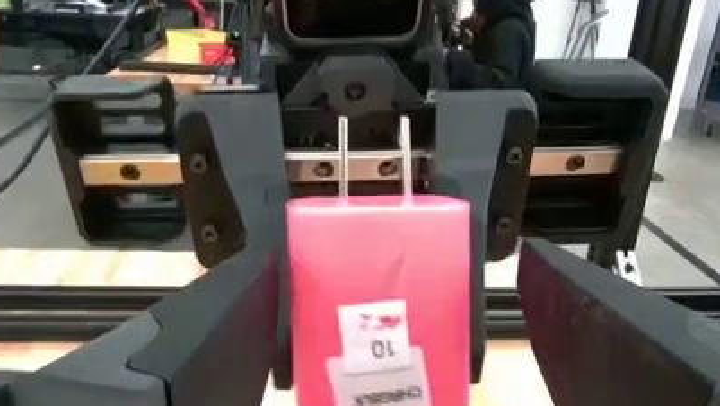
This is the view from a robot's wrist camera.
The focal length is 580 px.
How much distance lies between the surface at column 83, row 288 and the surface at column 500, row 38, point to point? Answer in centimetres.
Measured in 3D, the distance from the surface at column 83, row 288 to the surface at column 500, row 38 is 151.3 cm.
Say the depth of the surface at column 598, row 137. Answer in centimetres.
The depth of the surface at column 598, row 137 is 18.6 cm.
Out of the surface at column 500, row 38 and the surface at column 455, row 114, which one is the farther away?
Of the surface at column 500, row 38 and the surface at column 455, row 114, the more remote from the camera is the surface at column 500, row 38.
